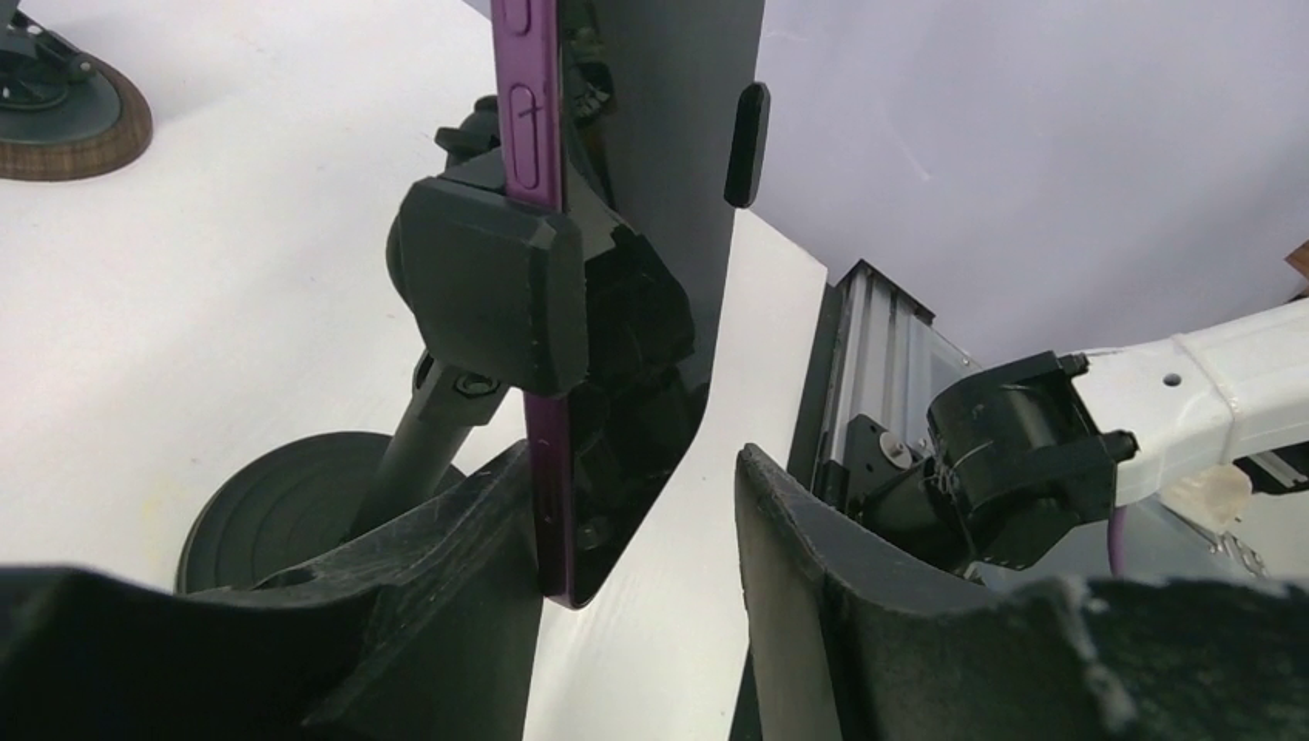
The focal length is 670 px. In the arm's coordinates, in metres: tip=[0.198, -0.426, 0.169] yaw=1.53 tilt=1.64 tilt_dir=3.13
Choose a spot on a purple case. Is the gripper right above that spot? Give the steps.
Purple case: at (537, 47)
Spot straight below the gripper: (642, 452)
Gap right in the image ≈ -0.053 m
Gap up in the image ≈ -0.015 m (measured in the arm's xy plane; from this camera angle, the point appears above the landing spot)
Image right, in the arm's axes = (cos(yaw), sin(yaw)) = (cos(1.53), sin(1.53)) = (0.041, 0.999)
Image up, in the arm's axes = (-sin(yaw), cos(yaw)) = (-0.999, 0.041)
Move = gap right × image right + gap up × image up = -0.053 × (0.041, 0.999) + (-0.015) × (-0.999, 0.041) = (0.013, -0.054) m
Goal = tip + move = (0.198, -0.426) + (0.013, -0.054) = (0.211, -0.480) m
Length of the move = √(0.013² + (-0.054)²) = 0.056 m
Lined up (within 0.02 m)? 0.056 ≥ 0.02, so no
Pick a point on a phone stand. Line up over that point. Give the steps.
Phone stand: at (74, 111)
Spot straight below the gripper: (642, 452)
Gap right in the image ≈ -0.220 m
Gap up in the image ≈ 0.197 m
Image right, in the arm's axes = (cos(yaw), sin(yaw)) = (cos(1.53), sin(1.53)) = (0.041, 0.999)
Image up, in the arm's axes = (-sin(yaw), cos(yaw)) = (-0.999, 0.041)
Move = gap right × image right + gap up × image up = -0.220 × (0.041, 0.999) + 0.197 × (-0.999, 0.041) = (-0.206, -0.212) m
Goal = tip + move = (0.198, -0.426) + (-0.206, -0.212) = (-0.008, -0.638) m
Length of the move = √((-0.206)² + (-0.212)²) = 0.296 m
Already lined up (within 0.02 m)? 0.296 ≥ 0.02, so no
